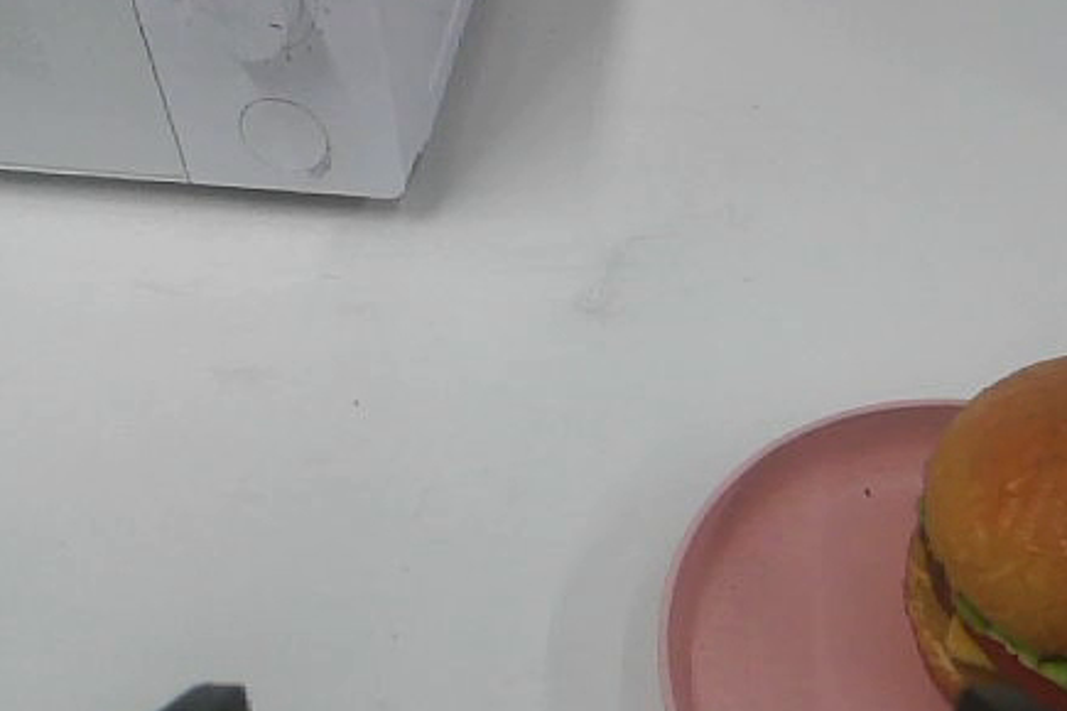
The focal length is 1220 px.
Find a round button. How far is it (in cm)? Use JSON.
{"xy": [280, 131], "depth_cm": 49.5}
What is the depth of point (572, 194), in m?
0.55
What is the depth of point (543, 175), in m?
0.55
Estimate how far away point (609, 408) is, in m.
0.46
